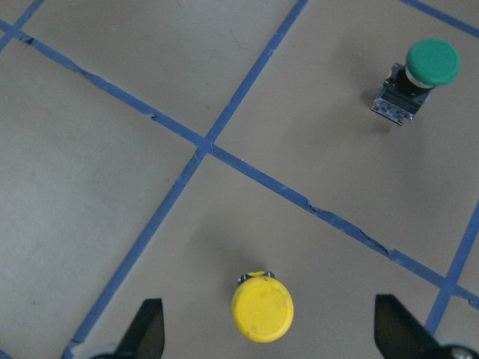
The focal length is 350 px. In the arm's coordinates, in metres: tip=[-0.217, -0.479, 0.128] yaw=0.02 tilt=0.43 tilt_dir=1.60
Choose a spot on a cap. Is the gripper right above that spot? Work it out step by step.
Cap: at (262, 306)
Going straight down, the gripper lands at: (261, 301)
Offset right in the picture ≈ 0.001 m
Offset up in the picture ≈ -0.003 m
Picture right, in the arm's axes = (cos(yaw), sin(yaw)) = (cos(0.02), sin(0.02)) = (1.000, 0.020)
Picture up, in the arm's axes = (-sin(yaw), cos(yaw)) = (-0.020, 1.000)
Move = offset right × picture right + offset up × picture up = 0.001 × (1.000, 0.020) + (-0.003) × (-0.020, 1.000) = (0.001, -0.003) m
Goal = tip + move = (-0.217, -0.479) + (0.001, -0.003) = (-0.216, -0.482) m
Length of the move = √(0.001² + (-0.003)²) = 0.003 m
Lined up (within 0.02 m)? 0.003 < 0.02, so yes
